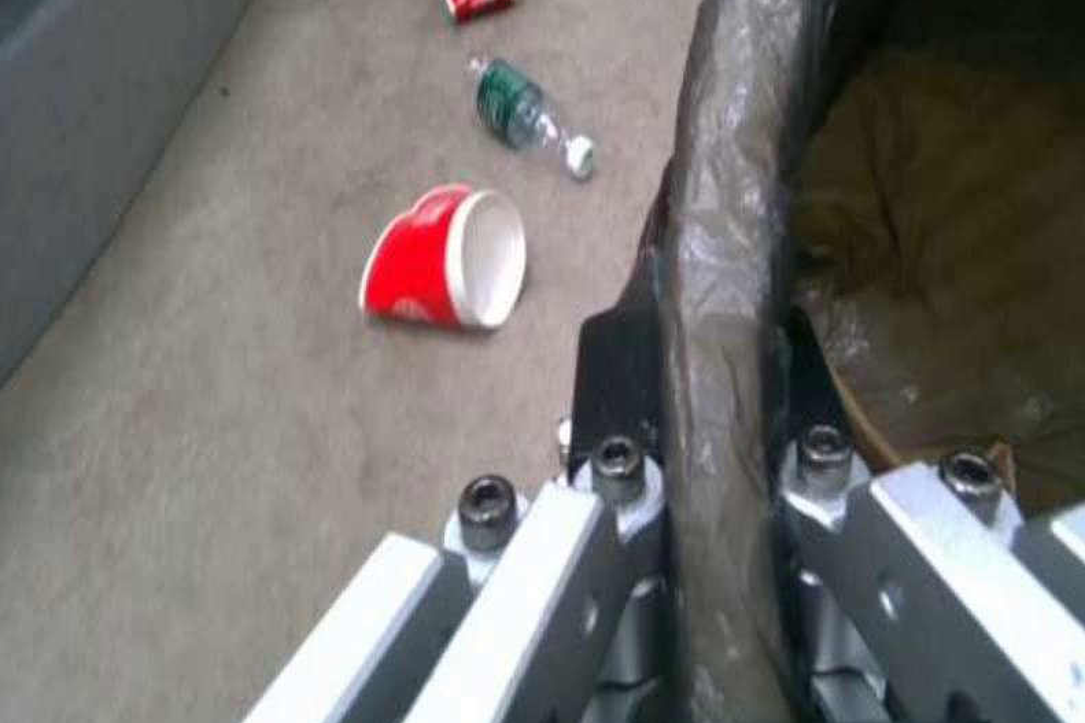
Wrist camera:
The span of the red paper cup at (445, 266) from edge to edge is 13.8 cm.
